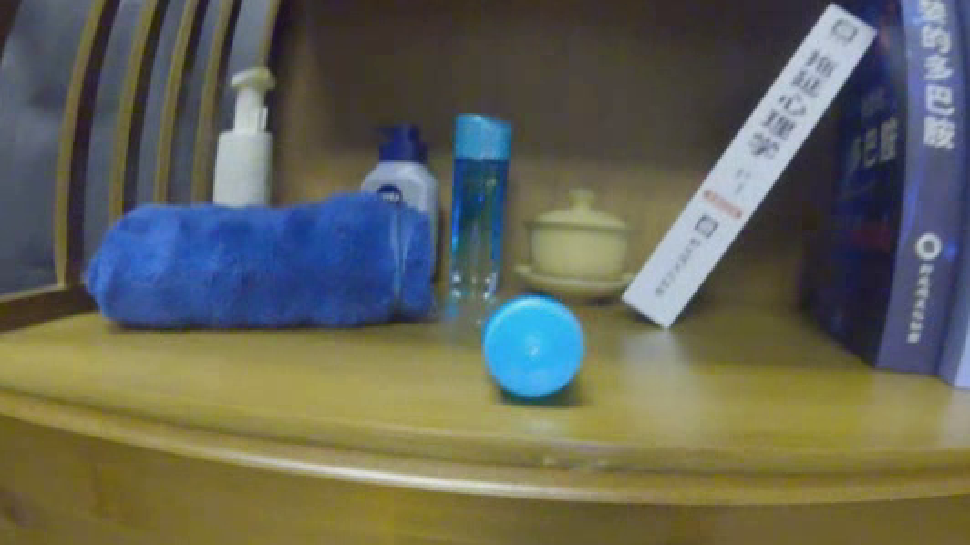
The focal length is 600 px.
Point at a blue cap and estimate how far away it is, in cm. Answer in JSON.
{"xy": [535, 347], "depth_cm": 18.3}
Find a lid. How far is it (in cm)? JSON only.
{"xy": [584, 219], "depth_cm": 37.9}
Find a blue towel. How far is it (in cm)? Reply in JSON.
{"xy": [203, 265], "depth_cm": 22.6}
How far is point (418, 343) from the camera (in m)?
0.253
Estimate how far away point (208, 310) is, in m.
0.235
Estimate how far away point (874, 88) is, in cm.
28.2
